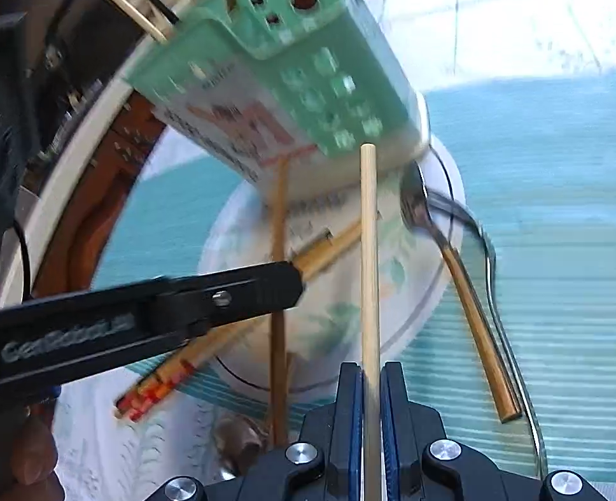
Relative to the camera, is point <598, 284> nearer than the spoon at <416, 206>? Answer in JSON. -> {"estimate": true}
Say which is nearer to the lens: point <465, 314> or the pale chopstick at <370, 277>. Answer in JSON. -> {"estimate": "pale chopstick at <370, 277>"}
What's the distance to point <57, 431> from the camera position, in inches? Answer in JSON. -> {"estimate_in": 15.8}
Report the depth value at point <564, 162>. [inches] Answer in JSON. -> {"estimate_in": 7.2}
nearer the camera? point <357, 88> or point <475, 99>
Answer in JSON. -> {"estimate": "point <357, 88>"}
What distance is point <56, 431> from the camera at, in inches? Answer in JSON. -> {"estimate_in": 15.9}
